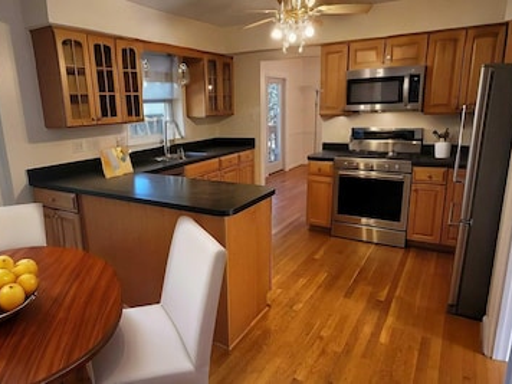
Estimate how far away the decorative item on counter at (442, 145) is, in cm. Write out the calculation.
Endpoints: (441, 130), (443, 159)
Physical span ≈ 27.2 cm
Span in pixels = √((443 − 441)² + (159 − 130)²) = 29 px
Focal length ≈ 360 px
Distance from the camera = focal length × physical span / span in pixels = 360 × 27.2 / 29 = 337.7 cm
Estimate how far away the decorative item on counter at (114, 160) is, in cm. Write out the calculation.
Endpoints: (118, 142), (125, 174)
Physical span ≈ 29.9 cm
Span in pixels = √((125 − 118)² + (174 − 142)²) = 33 px
Distance from the camera = focal length × physical span / span in pixels = 360 × 29.9 / 33 = 326.2 cm
